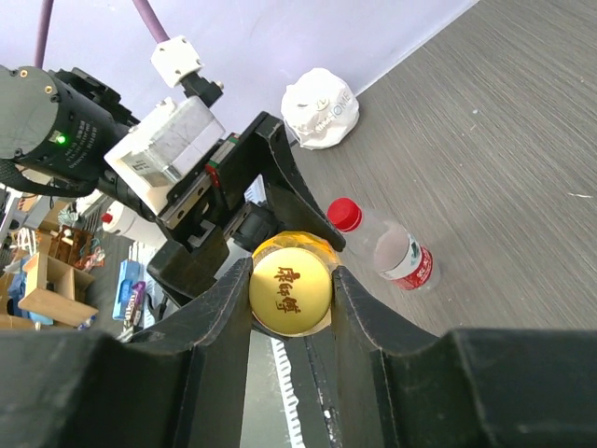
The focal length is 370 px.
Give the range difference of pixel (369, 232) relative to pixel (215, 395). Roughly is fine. 302 mm
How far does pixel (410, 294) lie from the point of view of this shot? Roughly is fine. 525 mm
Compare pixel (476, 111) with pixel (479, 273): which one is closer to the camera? pixel (479, 273)
